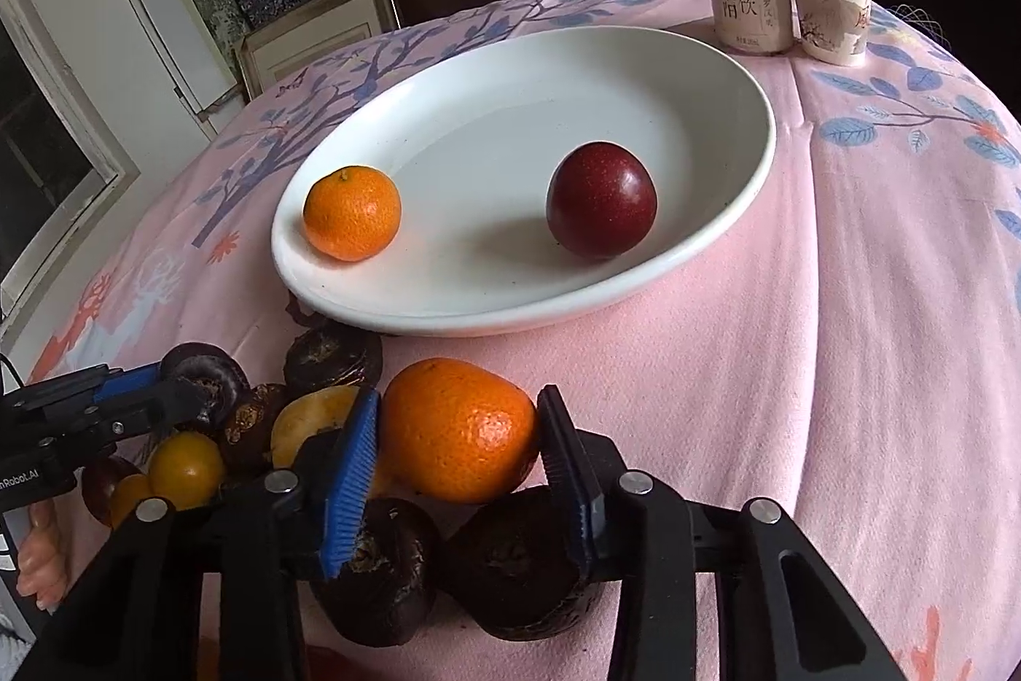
> will need to grip the orange at (354,206), how wide is it
(in centimetres) Roughly is fine.
5 centimeters
> How far from the camera would you say the pink printed cloth is in centimetres? Roughly is fine.
10 centimeters
> For the log: distance between the orange at (354,206) and the pink printed cloth at (844,361) in centimetres? Roughly is fine.
20 centimeters
> Next: the white plate or the orange at (354,206), which is closer to the camera?
The orange
